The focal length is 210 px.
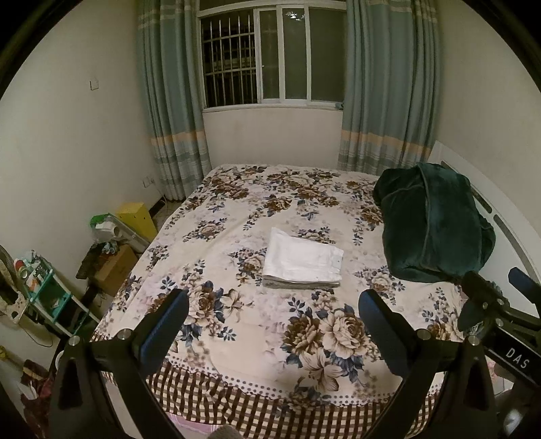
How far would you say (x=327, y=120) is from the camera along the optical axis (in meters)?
1.690

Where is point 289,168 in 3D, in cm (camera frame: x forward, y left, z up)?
(173.4, -14.8, 51.2)

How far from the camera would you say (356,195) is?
138.3cm

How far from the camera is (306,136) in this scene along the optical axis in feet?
5.987

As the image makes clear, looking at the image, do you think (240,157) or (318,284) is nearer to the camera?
(318,284)

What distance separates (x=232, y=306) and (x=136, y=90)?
2327 mm

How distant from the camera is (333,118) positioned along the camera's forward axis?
1659 millimetres

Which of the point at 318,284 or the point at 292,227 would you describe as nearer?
the point at 318,284

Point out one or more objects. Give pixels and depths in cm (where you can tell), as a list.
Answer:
- curtained window (270, 54)
- dark green blanket (433, 222): 79.9 cm
- floral bedspread (257, 338): 67.5 cm

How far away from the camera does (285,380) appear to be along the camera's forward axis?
1.815 feet

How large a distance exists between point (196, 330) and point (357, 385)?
627mm

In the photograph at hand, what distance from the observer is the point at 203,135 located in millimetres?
1951

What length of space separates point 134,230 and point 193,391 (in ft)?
5.378

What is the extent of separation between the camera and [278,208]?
1288 mm

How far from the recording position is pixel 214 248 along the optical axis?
3.408 ft

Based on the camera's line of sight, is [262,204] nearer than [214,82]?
Yes

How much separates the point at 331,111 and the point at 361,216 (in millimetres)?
1073

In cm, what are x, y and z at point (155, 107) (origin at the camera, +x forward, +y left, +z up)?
(168.8, 125.2, 128.7)
